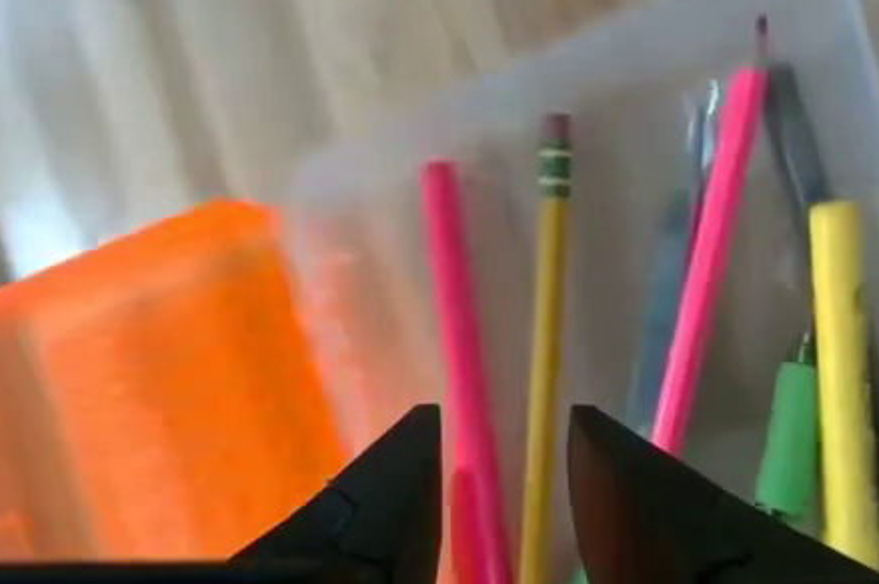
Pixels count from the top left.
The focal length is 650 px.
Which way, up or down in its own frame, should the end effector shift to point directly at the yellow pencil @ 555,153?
up
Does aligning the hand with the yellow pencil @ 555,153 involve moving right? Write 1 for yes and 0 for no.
1
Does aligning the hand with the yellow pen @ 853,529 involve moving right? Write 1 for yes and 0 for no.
1
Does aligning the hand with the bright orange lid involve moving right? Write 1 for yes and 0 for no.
0
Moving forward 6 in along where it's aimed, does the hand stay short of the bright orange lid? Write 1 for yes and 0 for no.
0
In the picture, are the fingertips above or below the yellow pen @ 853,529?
above
